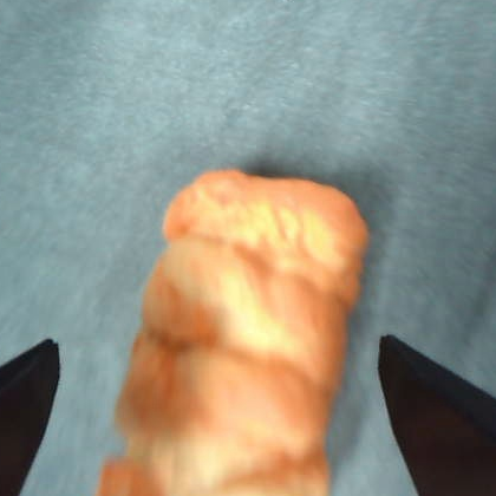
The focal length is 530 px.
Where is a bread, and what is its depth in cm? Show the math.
Position in the image: (252, 293)
Edge pixels: (137, 336), (343, 368)
Apparent size = √((343 - 137)² + (368 - 336)²) = 208 px
Real size ≈ 5.3 cm
Depth = focal length × real size / apparent size = 530 × 5.3 / 208 = 13.5 cm
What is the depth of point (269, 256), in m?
0.132
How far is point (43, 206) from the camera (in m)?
0.187
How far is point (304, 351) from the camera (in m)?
0.124
